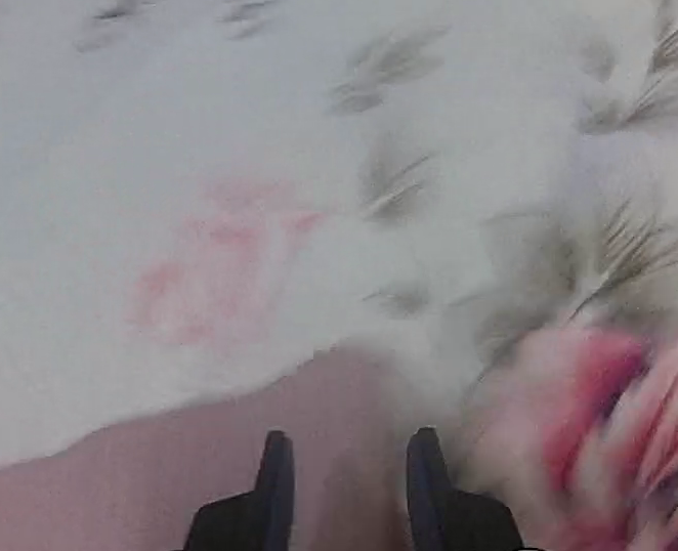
The z-distance from the camera to the surface at (555, 53) is nineteen centimetres.
The z-distance from the camera to the surface at (464, 203) is eighteen centimetres.
The z-distance from the camera to the surface at (534, 107) is nineteen centimetres.
The z-distance from the camera to the surface at (246, 110) is twenty-five centimetres.
The z-distance from the camera to the surface at (156, 194) is twenty-six centimetres.
The z-distance from the camera to the surface at (635, 220) is sixteen centimetres.
The range from the camera to the surface at (561, 41) is twenty centimetres.
The Euclidean distance from the surface at (156, 194) to the surface at (555, 53) measures seventeen centimetres.
